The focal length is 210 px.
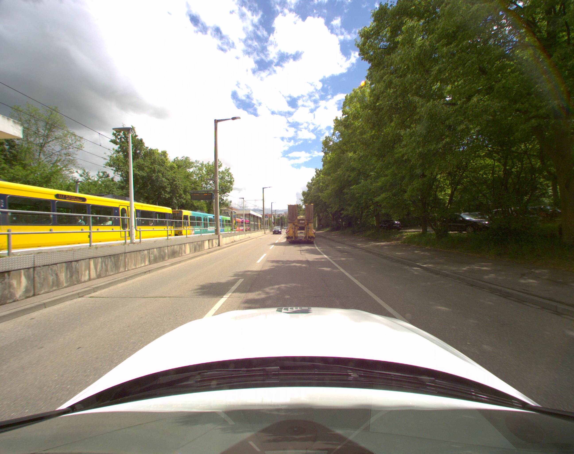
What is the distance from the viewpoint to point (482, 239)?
9.86 metres

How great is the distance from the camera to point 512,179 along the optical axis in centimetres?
1079

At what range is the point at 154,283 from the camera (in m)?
5.82

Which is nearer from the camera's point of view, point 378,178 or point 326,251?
point 326,251

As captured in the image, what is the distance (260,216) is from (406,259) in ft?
104

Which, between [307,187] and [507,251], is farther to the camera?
[307,187]

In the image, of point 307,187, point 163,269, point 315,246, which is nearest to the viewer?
point 163,269

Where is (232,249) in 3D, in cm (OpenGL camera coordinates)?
(-397, -158, -1468)

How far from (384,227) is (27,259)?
2271 centimetres

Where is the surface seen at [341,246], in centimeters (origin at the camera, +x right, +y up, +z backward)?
(380, -155, -1627)

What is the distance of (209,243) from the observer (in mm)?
14154

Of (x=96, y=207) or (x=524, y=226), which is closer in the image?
(x=524, y=226)

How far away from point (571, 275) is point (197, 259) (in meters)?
12.3

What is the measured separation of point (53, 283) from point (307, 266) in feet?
22.6

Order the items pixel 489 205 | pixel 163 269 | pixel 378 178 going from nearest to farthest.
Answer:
pixel 163 269
pixel 489 205
pixel 378 178

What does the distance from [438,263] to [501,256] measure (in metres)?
2.56

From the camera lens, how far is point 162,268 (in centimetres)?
777

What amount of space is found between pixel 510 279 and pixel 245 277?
7.03 meters

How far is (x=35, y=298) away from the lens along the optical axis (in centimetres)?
427

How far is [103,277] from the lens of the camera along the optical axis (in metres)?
5.98

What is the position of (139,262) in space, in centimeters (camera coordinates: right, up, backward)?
(-531, -126, -751)

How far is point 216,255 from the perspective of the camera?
1134cm

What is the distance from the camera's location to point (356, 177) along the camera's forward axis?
18857 millimetres
